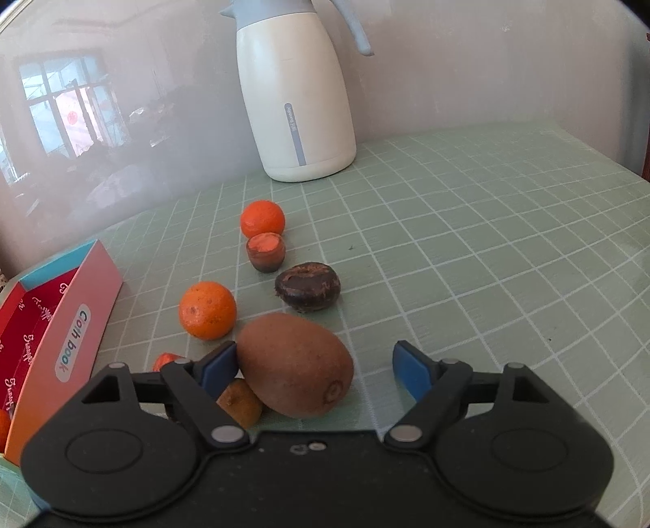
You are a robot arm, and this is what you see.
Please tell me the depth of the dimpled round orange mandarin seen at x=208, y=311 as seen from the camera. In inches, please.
6.9 in from the camera.
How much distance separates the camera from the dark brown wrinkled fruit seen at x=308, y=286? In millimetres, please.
Somewhere near 178 mm.
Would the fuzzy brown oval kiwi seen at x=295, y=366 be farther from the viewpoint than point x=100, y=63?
no
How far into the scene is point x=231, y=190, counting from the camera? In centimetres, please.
I'd say 39.5 cm.
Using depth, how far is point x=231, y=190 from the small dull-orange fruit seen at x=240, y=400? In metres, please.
approx 0.329 m
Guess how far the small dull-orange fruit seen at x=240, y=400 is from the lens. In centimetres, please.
Approximately 13.1 cm.
